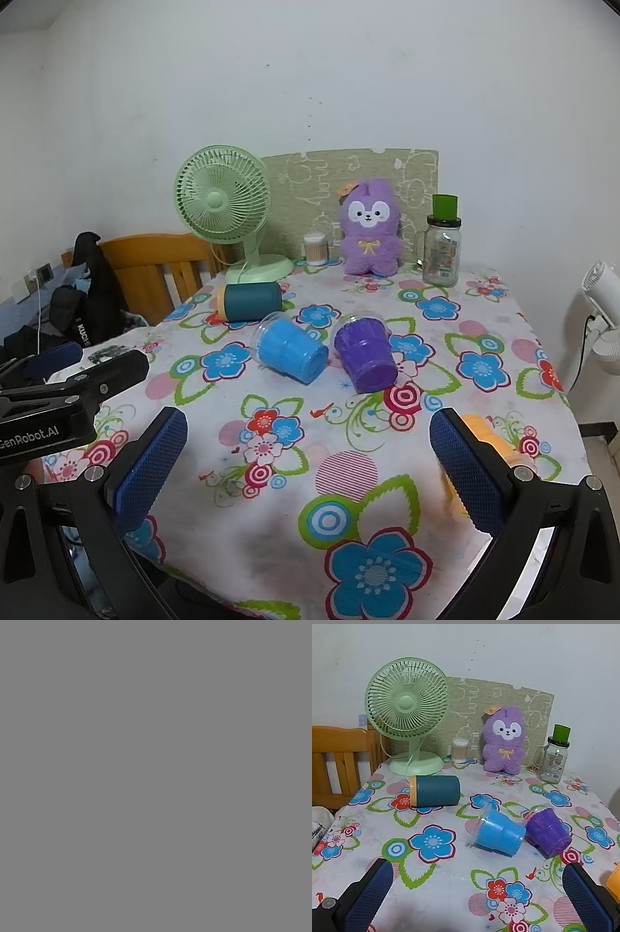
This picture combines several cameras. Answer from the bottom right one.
[request] Please identify which of the purple cup at (x=547, y=833) and the purple plush at (x=506, y=740) is nearest the camera.
[reply] the purple cup
[request] Say whether the flowered tablecloth at (x=440, y=889) is located less than 41 centimetres from the camera that shot this. Return a boolean.
[reply] true
[request] depth of the cotton-swab jar at (x=459, y=750)
Answer in centimeters. No need to be exact. Write numbers in words.
[reply] sixty-eight centimetres
